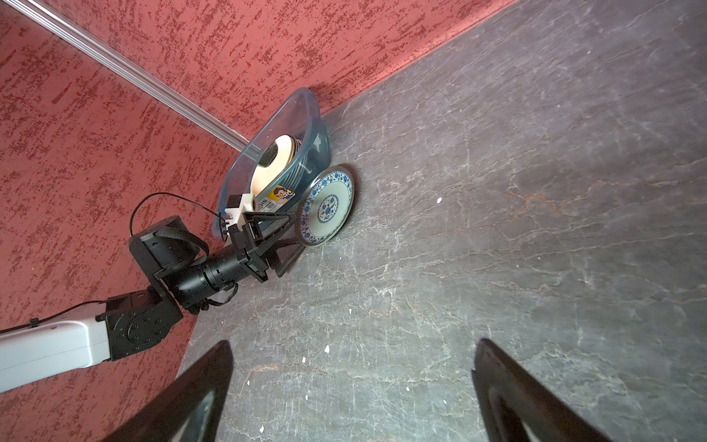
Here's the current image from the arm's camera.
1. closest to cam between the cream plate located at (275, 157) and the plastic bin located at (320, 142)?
The plastic bin
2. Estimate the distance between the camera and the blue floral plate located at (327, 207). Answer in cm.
45.8 cm
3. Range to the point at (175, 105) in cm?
72.2 cm
